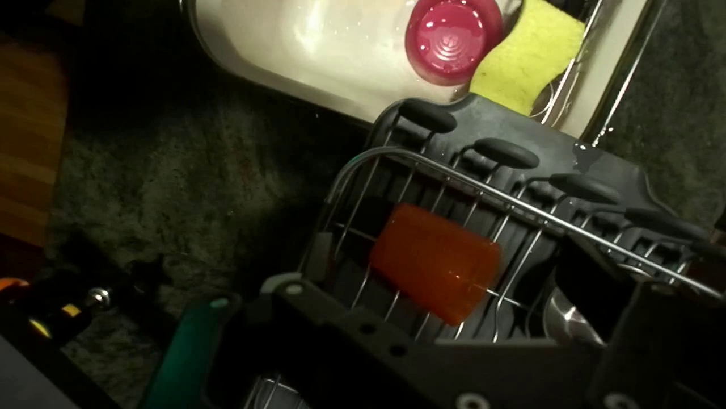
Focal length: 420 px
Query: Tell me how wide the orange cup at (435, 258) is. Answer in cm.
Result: Maybe 8.9 cm.
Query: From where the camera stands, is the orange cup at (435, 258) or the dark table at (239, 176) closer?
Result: The orange cup is in front.
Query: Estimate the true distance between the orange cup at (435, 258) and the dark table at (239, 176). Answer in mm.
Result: I'd say 223 mm.
